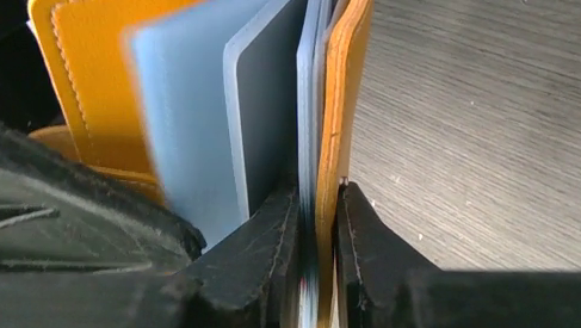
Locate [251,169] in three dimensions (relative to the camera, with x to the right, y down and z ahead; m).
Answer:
(-0.008, 0.001, 0.112)

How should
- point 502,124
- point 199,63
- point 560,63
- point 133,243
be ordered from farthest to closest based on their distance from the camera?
point 502,124
point 560,63
point 133,243
point 199,63

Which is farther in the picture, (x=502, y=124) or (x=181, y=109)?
(x=502, y=124)

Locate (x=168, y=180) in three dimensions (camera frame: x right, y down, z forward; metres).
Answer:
(-0.027, 0.004, 0.118)

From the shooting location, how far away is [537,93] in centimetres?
21.5

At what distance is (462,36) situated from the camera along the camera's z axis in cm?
23.8

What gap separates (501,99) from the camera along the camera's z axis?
0.749 ft

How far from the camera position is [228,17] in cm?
10.6

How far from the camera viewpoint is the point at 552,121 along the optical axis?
21.2 centimetres

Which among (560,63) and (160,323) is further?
(560,63)

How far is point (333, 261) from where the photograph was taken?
0.12 meters

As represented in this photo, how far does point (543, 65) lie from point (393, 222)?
11.8cm

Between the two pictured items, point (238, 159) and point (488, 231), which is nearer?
point (238, 159)

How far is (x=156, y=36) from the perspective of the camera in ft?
0.33

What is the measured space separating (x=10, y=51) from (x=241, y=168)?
10.9cm

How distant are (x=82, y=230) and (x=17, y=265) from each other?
3.3cm

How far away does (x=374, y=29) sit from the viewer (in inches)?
10.85

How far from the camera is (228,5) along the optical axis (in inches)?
4.24

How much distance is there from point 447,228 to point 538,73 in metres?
0.09

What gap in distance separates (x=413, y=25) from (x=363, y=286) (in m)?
0.21

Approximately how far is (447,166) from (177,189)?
6.76 inches

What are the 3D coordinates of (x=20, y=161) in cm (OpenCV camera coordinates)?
(-6.0, -0.1, 12.1)

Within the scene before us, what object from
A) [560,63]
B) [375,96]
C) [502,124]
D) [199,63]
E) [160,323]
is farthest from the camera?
[375,96]
